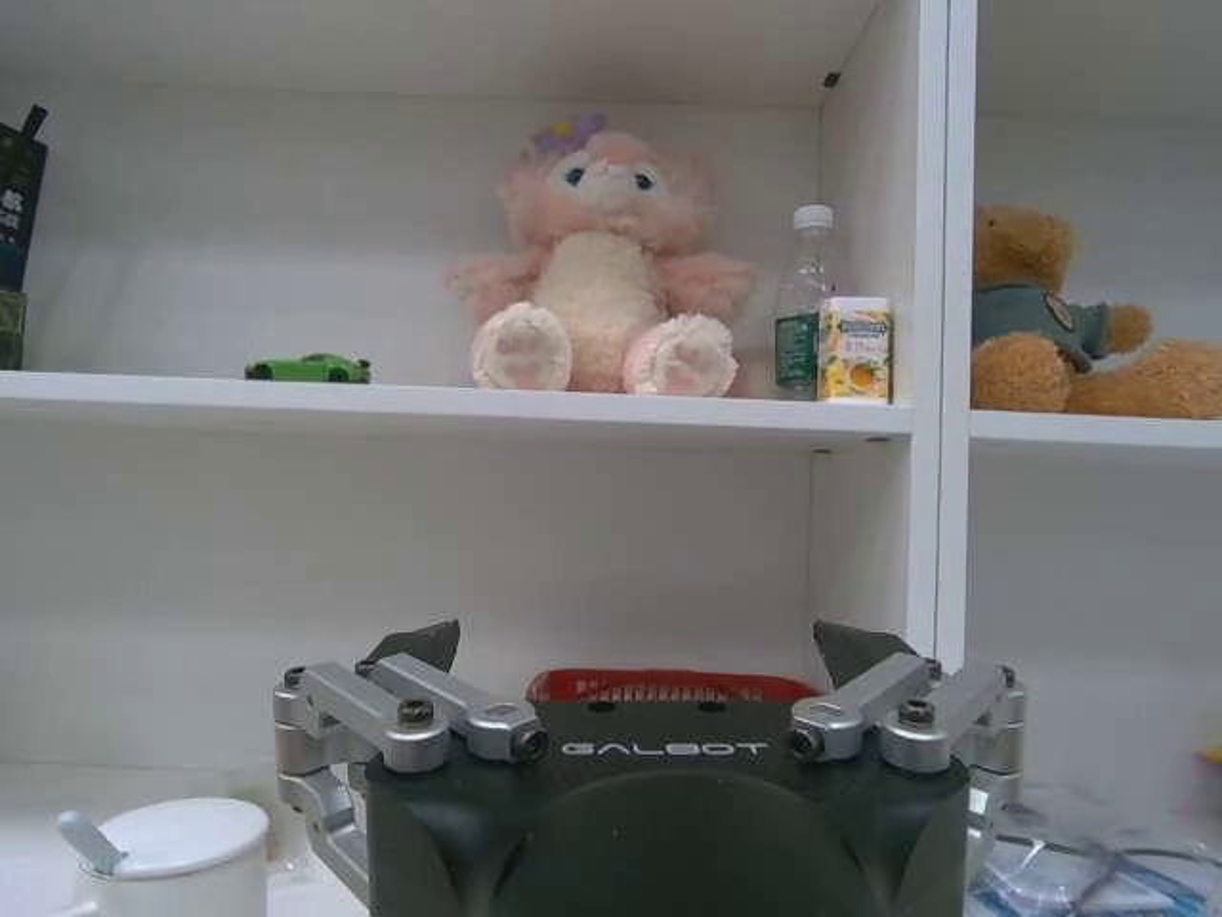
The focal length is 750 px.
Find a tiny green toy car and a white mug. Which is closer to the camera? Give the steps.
Tiny green toy car: at (304, 369), depth ≈ 50.4 cm
White mug: at (184, 853), depth ≈ 36.1 cm
Depths: 36.1 < 50.4
Closer to the camera: white mug
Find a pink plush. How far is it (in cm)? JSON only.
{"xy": [602, 266], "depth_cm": 59.5}
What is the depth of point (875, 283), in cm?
55.9
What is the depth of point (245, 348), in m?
0.724
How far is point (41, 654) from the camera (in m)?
0.711
